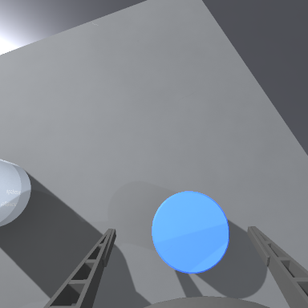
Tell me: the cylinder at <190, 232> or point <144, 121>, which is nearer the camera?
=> cylinder at <190, 232>
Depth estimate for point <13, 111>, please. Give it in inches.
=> 9.2
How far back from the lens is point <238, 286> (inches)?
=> 7.2
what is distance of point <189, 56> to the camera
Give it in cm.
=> 24.5
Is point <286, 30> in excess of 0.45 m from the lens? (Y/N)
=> N
